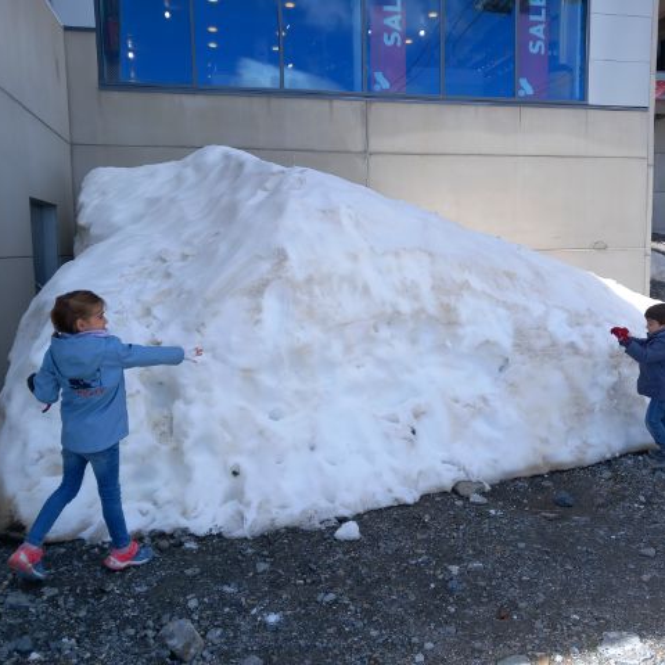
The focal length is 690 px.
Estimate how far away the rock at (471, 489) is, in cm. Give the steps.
Edge pixels: (452, 489), (490, 489)
Real size ≈ 25.3 cm
Size in pixels = 490 - 452 = 38 px
Distance = focal length × real size / size in pixels = 690 × 25.3 / 38 = 459.4 cm
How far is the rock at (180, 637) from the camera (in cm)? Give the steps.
Edge pixels: (169, 621), (194, 657)
Real size ≈ 19.7 cm
Size in pixels = √((194 - 169)² + (657 - 621)²) = 44 px
Distance = focal length × real size / size in pixels = 690 × 19.7 / 44 = 308.9 cm
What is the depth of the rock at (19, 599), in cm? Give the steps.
Edge pixels: (5, 600), (31, 601)
Real size ≈ 13.1 cm
Size in pixels = √((31 - 5)² + (601 - 600)²) = 26 px
Distance = focal length × real size / size in pixels = 690 × 13.1 / 26 = 347.7 cm
